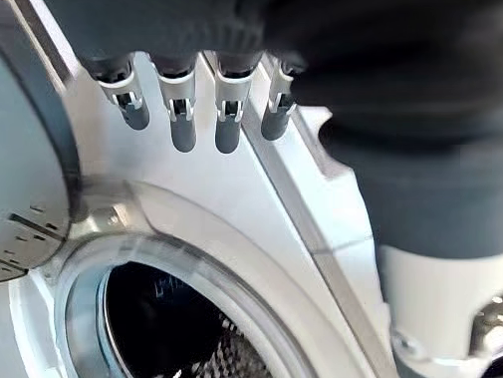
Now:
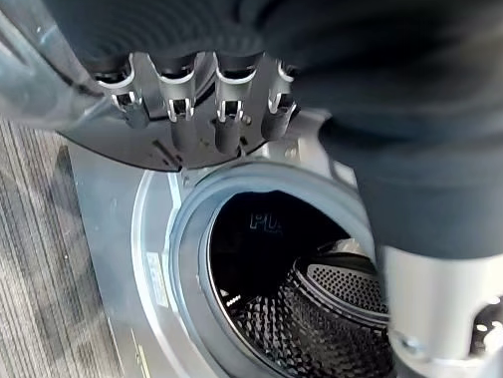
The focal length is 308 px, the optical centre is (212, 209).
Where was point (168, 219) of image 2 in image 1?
[50, 324]
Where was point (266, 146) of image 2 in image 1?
[90, 221]
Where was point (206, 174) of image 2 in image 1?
[61, 264]
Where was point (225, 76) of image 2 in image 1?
on the gripper
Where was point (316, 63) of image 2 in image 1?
on the gripper
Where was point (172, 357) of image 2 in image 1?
out of view
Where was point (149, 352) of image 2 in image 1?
out of view
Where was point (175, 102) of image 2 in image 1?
on the gripper
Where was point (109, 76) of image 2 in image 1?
on the gripper
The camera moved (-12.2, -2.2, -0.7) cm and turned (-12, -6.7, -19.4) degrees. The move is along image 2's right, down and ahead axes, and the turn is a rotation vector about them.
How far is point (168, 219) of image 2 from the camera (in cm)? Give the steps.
Match in image 1: (50, 324)
Lens distortion: small
Corrected for the turn = (50, 324) rotated by (12, 6.7, 19.4) degrees = (82, 204)
Parallax in x = 82 - 168 = -86 px
Pixels from centre = 82 - 212 = -130 px
Depth = (focal length × move right - pixels from centre × move ahead) / parallax = (308 × (-12.2) - (-130) × (-0.7)) / (-86) = (-3757.6 - 91) / (-86) = -3848.6 / (-86) = 44.8 cm
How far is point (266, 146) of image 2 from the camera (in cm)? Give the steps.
Match in image 1: (90, 221)
Lens distortion: small
Corrected for the turn = (90, 221) rotated by (12, 6.7, 19.4) degrees = (140, 123)
Parallax in x = 140 - 266 = -126 px
Pixels from centre = 140 - 212 = -72 px
Depth = (focal length × move right - pixels from centre × move ahead) / parallax = (308 × (-12.2) - (-72) × (-0.7)) / (-126) = (-3757.6 - 50.4) / (-126) = -3808 / (-126) = 30.2 cm
